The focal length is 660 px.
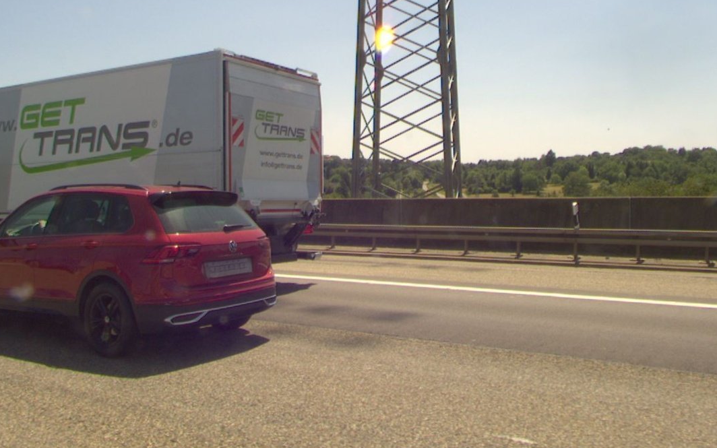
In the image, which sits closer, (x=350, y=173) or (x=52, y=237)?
(x=52, y=237)

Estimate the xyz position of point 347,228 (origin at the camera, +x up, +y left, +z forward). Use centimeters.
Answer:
(-12, 30, 1792)

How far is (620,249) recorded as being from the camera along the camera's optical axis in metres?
15.5

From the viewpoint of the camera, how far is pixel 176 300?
6077mm

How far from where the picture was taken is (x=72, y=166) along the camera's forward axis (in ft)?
39.5

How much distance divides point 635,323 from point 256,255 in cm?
462

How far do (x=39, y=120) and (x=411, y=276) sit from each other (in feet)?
25.0

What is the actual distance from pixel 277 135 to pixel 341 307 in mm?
3342

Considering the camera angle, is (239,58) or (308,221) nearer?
(239,58)

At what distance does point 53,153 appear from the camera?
12144mm

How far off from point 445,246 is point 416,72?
2671cm

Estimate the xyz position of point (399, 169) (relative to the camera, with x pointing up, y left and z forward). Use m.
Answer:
(3.88, -3.07, 48.77)

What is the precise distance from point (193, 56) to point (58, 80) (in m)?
3.43

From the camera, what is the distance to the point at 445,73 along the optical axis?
4202cm

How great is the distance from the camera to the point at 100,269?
6432 millimetres

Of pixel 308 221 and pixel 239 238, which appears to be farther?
pixel 308 221

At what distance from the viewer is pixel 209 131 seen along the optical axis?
33.4ft

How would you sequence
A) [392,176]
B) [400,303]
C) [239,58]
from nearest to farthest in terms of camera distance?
[400,303] → [239,58] → [392,176]

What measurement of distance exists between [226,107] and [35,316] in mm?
4164

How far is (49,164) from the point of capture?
12.2 meters

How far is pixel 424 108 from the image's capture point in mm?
42307

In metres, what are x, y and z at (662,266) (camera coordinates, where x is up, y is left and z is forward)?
(-0.83, -6.25, 13.72)

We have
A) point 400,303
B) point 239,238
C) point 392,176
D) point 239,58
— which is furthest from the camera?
point 392,176
